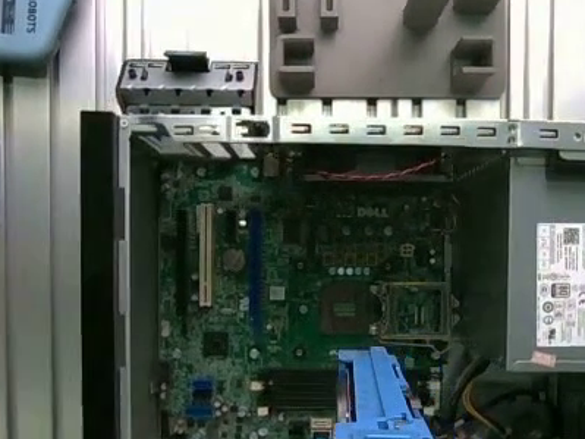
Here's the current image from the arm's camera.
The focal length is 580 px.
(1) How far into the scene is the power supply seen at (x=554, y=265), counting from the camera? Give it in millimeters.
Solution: 350
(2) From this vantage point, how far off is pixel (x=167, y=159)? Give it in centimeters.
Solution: 50.1
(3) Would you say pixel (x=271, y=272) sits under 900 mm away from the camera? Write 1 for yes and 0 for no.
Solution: 1
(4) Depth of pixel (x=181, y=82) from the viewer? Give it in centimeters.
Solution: 39.1
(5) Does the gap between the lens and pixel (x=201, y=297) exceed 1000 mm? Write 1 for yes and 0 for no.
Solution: 0
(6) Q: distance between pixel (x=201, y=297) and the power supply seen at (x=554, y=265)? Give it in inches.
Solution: 10.8
